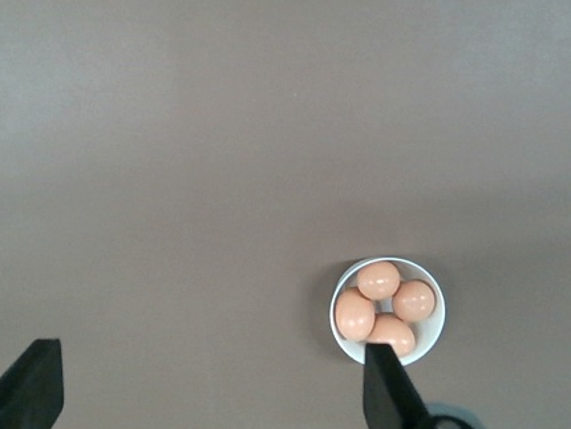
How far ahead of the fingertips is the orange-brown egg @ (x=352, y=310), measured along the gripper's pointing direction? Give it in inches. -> 13.6 in
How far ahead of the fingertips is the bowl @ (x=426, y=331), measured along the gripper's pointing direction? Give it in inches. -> 13.9 in
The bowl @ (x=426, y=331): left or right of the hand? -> right
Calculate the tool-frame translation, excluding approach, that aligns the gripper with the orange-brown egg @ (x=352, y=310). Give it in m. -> right 0.117 m and down 0.127 m
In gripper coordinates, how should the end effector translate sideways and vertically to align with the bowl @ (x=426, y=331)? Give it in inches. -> right 7.8 in and down 6.1 in
